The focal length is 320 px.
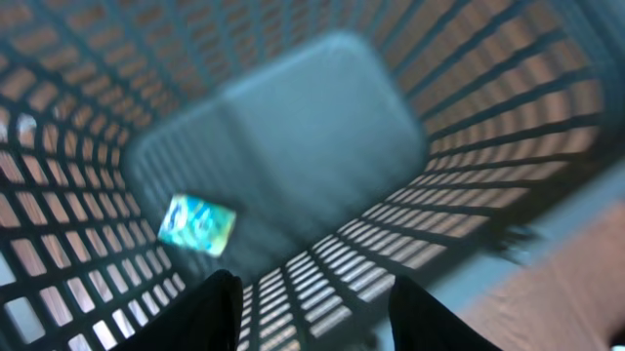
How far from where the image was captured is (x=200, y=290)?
7.8 centimetres

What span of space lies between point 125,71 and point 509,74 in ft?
1.132

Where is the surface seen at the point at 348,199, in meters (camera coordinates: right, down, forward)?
(0.044, 0.030, 0.411)

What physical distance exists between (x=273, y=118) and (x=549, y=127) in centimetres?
29.2

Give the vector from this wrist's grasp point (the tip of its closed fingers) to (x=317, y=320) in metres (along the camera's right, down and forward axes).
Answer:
(0.003, 0.054, 0.097)

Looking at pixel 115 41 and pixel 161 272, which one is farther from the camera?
pixel 161 272

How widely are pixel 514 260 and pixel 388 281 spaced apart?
6.8 cm

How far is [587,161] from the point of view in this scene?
0.193 meters

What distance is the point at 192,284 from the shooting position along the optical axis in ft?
1.213

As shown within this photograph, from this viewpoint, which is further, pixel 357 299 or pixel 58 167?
pixel 58 167

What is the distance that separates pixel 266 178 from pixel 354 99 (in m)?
0.159

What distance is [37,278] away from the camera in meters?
0.192

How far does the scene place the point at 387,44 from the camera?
1.315 feet

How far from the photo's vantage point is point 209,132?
0.399 metres

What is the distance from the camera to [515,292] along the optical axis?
0.456m

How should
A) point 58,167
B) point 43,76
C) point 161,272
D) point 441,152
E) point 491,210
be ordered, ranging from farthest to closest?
point 441,152 → point 161,272 → point 58,167 → point 43,76 → point 491,210

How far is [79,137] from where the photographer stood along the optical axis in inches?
11.73

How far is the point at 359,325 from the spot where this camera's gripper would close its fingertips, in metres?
0.081

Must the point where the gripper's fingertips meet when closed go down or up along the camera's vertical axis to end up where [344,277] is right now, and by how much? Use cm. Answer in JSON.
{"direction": "down", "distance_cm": 4.2}

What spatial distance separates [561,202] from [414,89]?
0.260 m

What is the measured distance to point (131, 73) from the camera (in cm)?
29.6

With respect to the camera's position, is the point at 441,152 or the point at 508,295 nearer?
the point at 441,152

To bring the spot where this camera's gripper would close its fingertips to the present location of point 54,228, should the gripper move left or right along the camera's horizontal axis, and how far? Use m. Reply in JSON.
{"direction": "left", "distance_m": 0.187}

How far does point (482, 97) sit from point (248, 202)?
0.285 meters

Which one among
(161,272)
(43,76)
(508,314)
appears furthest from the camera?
(508,314)

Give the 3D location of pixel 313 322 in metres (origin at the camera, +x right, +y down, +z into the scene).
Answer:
(0.000, 0.089, 0.192)

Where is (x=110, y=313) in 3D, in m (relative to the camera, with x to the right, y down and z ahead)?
(-0.150, 0.101, 0.231)
